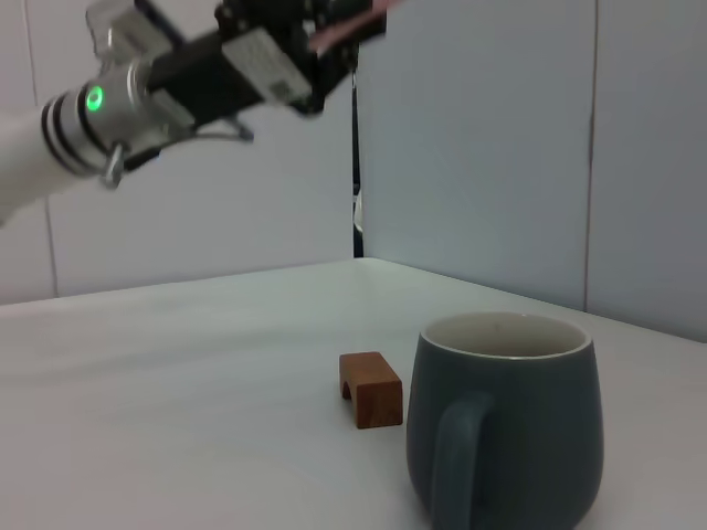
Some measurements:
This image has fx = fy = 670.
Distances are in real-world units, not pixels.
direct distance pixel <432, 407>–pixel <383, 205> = 0.71 meters
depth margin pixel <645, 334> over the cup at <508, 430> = 0.33 meters
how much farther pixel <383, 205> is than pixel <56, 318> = 0.28 meters
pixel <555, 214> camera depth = 0.70 meters
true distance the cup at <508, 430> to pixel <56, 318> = 0.58 meters
